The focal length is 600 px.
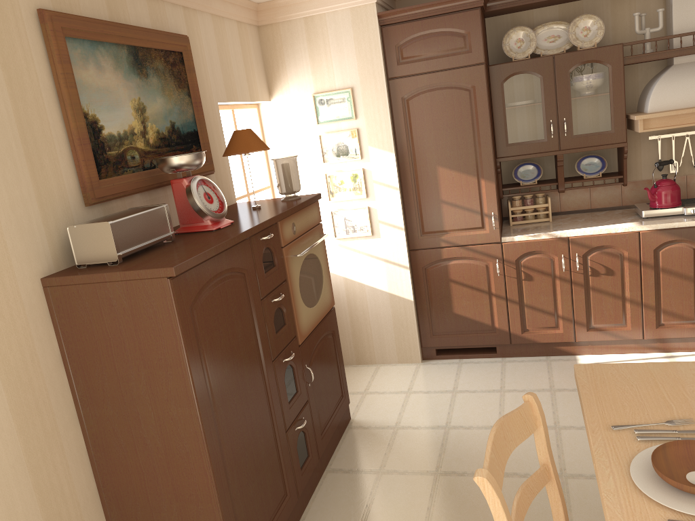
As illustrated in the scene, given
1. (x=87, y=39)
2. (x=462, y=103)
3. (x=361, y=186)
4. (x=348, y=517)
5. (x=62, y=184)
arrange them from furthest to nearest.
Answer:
(x=361, y=186) → (x=462, y=103) → (x=348, y=517) → (x=87, y=39) → (x=62, y=184)

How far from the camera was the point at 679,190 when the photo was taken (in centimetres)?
372

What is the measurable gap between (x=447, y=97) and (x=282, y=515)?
257cm

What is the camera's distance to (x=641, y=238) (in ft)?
12.0

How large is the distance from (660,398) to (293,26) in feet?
10.0

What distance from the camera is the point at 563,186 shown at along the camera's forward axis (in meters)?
4.03

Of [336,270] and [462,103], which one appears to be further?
[336,270]

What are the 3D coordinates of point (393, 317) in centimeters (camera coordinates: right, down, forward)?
(32, 40, 416)

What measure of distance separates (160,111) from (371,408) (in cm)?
208

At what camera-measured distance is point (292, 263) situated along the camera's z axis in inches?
111

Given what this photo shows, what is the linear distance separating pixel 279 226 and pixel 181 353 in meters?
0.94

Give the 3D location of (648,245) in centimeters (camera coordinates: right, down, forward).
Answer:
(182, -9, 365)

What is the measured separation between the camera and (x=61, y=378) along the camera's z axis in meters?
2.04

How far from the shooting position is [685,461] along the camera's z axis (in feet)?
4.80

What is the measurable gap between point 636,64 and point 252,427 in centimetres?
339

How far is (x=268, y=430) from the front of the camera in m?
2.46

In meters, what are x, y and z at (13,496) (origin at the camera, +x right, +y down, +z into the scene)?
(-1.01, 0.72, 1.83)

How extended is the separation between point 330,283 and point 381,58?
1471 mm

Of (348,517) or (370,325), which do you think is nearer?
(348,517)

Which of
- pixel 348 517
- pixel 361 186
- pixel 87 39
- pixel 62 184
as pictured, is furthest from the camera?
pixel 361 186

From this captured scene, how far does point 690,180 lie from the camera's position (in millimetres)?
4029

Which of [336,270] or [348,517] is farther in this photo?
[336,270]

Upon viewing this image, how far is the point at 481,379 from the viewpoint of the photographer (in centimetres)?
381
